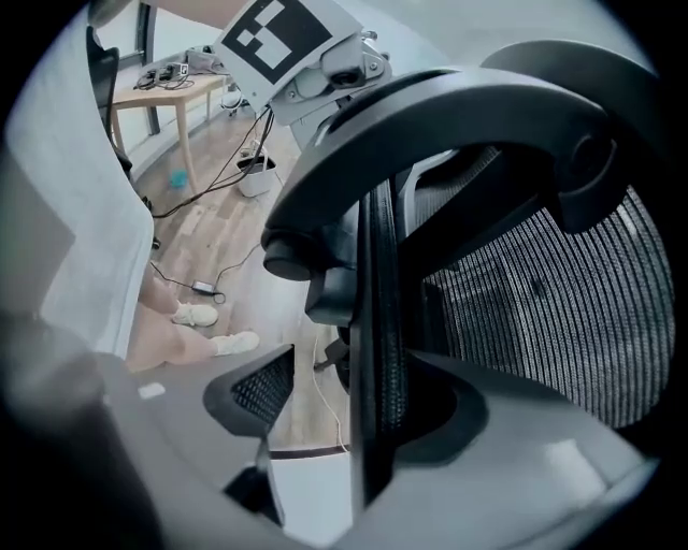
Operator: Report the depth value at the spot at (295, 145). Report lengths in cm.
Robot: 150.2 centimeters
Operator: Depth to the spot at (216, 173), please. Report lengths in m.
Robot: 0.971 meters
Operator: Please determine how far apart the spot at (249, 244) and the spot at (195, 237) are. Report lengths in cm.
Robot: 35.2 centimeters
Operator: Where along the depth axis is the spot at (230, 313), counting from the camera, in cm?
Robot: 72.6 centimeters
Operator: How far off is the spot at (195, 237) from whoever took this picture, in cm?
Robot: 76.4 centimeters
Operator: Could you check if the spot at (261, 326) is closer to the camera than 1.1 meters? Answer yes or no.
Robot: Yes
